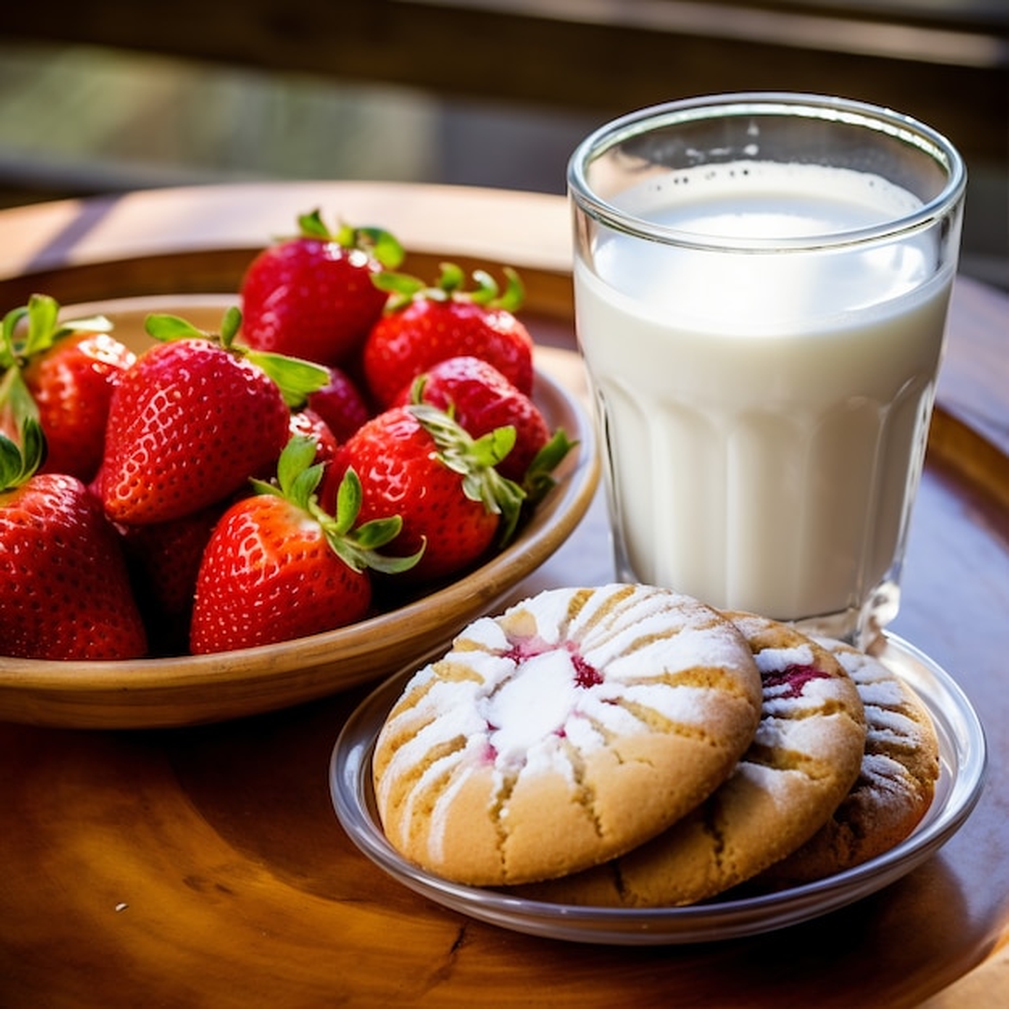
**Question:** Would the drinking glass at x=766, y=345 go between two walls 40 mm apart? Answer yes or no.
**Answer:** No

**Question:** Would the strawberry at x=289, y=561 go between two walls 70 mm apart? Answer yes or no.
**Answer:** Yes

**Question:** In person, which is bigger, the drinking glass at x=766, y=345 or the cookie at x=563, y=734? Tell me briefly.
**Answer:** Larger one: the drinking glass.

